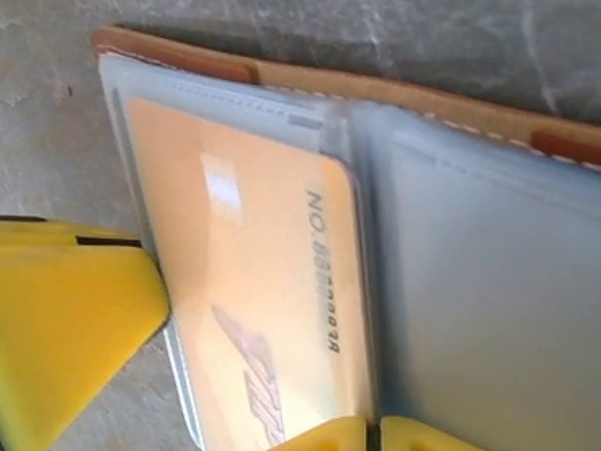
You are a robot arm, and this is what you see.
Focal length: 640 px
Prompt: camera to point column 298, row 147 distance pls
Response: ~8.2 centimetres

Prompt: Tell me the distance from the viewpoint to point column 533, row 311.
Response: ~6.5 centimetres

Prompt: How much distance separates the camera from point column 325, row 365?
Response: ~9.5 centimetres

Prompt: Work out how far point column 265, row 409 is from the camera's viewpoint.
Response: ~11.8 centimetres

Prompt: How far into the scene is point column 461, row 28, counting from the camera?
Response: ~6.5 centimetres

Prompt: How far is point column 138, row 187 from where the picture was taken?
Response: ~12.9 centimetres

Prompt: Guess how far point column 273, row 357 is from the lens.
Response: ~10.8 centimetres

